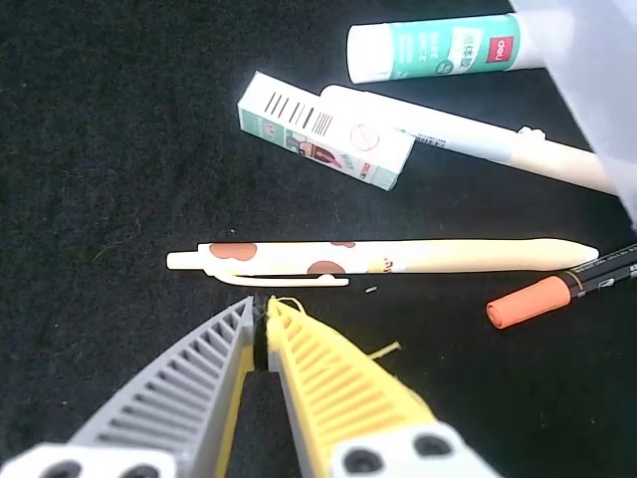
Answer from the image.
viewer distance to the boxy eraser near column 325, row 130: 161 millimeters
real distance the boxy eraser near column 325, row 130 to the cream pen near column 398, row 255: 51 millimeters
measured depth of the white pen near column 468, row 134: 169 millimeters
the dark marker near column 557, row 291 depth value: 156 millimeters
